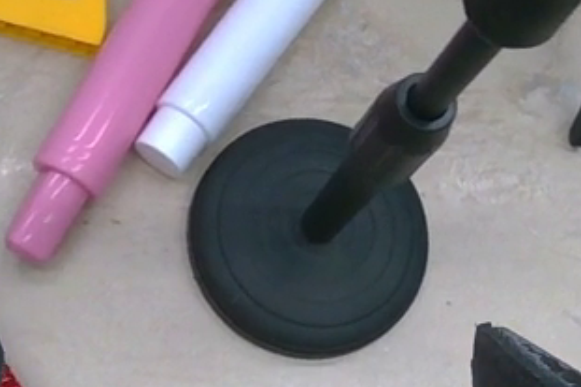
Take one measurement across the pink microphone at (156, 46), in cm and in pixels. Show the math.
True span ≈ 3.2 cm
Edge pixels: (117, 24), (182, 61)
Span in the image = √((182 - 117)² + (61 - 24)²) = 75 px
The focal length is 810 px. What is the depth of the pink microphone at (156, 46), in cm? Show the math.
Depth = focal length × true span / span in the image = 810 × 3.2 / 75 = 34.6 cm
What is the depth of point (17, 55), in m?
0.37
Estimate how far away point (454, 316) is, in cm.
37.1
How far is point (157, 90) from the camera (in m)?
0.35
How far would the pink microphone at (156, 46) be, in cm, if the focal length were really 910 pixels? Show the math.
Depth = focal length × true span / span in the image = 910 × 3.2 / 75 = 38.8 cm
